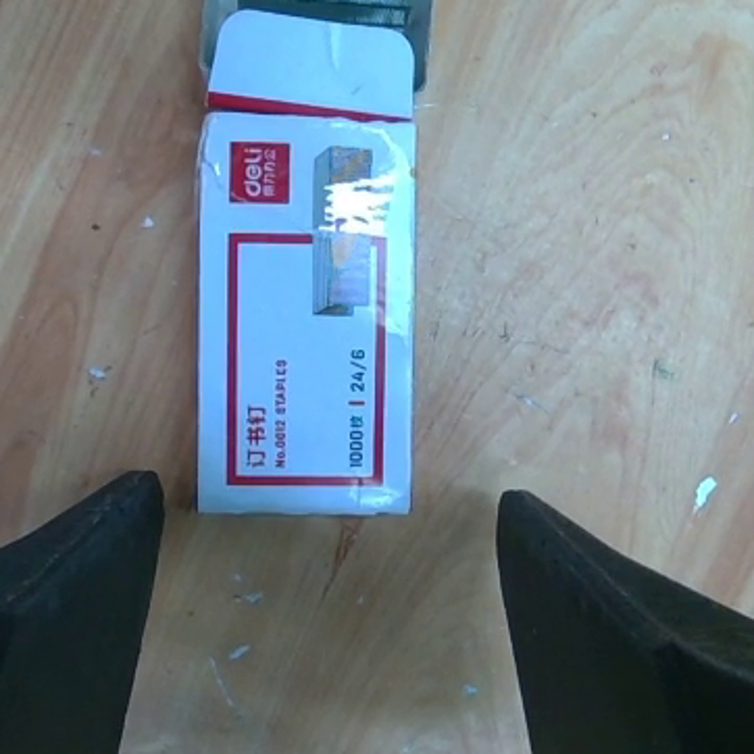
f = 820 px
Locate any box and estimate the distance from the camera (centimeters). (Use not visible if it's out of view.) column 307, row 338, 13.9 cm
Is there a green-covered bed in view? no
